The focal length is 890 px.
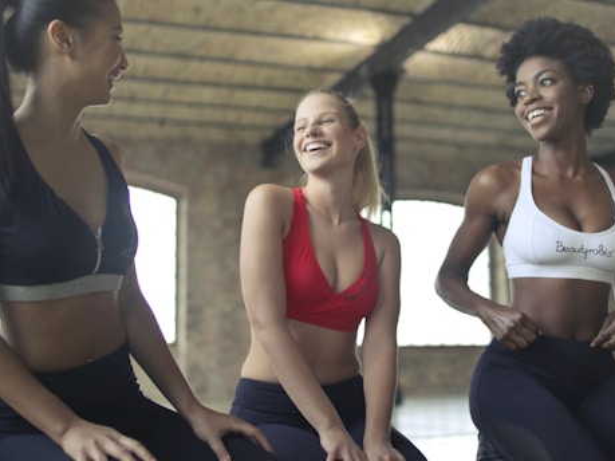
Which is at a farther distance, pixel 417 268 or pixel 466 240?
pixel 417 268

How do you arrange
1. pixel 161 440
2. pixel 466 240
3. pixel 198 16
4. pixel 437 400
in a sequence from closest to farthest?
pixel 161 440, pixel 466 240, pixel 198 16, pixel 437 400

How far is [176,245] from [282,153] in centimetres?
216

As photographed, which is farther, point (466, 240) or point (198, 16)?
point (198, 16)

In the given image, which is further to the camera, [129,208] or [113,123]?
[113,123]

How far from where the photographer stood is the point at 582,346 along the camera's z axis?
7.18ft

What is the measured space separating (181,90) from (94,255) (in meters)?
10.0

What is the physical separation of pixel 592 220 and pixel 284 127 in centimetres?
1070

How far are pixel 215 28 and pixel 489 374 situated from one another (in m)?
7.53

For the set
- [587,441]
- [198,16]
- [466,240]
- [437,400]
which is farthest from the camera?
[437,400]

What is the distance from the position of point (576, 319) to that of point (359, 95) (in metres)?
9.02

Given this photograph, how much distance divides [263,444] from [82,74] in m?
0.74

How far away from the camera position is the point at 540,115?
2357 mm

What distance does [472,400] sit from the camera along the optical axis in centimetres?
219

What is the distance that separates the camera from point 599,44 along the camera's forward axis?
2.40m

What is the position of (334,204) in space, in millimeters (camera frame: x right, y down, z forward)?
(67, -65, 2222)

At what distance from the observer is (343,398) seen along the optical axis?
2094 mm

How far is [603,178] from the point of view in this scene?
2.43 meters

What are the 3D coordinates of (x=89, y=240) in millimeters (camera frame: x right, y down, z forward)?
(-364, 17, 1500)

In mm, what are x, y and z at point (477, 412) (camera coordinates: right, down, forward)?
(410, 437, 2143)

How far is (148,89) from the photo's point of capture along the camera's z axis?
36.8ft

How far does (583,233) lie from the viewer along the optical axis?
2.24m

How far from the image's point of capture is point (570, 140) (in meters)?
2.43
